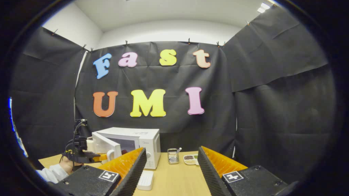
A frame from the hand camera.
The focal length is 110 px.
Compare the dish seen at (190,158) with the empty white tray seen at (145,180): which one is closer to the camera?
The empty white tray

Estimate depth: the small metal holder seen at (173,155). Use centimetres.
Approximately 70.9cm

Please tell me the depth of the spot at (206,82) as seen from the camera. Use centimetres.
Approximately 108.7cm

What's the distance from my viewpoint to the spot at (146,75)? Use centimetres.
Approximately 113.4cm

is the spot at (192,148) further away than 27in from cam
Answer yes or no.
Yes

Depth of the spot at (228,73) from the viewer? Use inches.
Approximately 42.6in

